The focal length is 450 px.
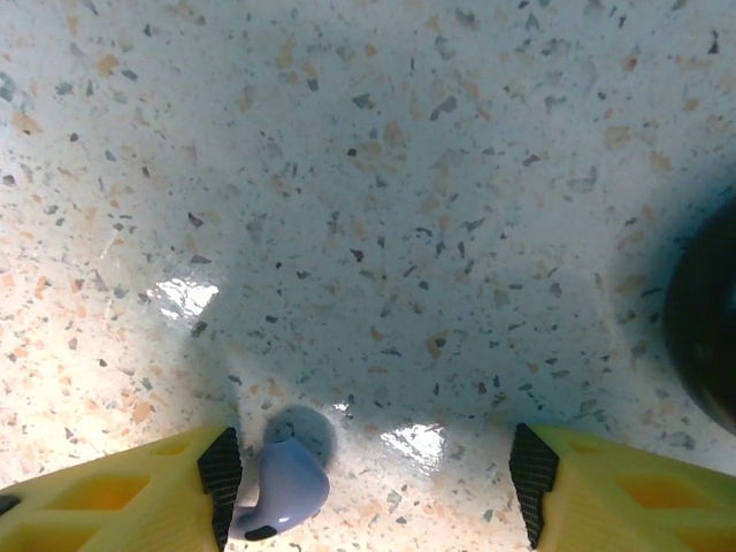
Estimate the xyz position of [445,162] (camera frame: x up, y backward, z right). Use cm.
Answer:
(2.0, -7.8, 1.3)

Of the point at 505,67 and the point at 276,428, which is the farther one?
the point at 276,428

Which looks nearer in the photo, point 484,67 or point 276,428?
point 484,67

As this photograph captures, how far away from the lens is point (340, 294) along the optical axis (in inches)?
3.37

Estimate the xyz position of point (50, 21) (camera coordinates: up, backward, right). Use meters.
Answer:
(0.044, -0.076, -0.054)

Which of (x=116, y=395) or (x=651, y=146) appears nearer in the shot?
(x=651, y=146)

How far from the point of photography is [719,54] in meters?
0.07

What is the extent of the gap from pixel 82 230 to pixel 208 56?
4.1 cm

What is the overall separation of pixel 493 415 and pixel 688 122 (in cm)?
6.2

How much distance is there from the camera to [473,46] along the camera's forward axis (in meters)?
0.07

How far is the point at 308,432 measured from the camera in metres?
0.09

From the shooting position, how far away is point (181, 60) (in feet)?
0.25

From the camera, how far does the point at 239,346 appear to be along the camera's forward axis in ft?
0.29

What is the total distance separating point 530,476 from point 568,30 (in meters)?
0.08

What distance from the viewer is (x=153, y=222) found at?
8.4cm

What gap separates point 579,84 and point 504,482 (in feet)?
0.26

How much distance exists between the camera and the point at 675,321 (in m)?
0.07
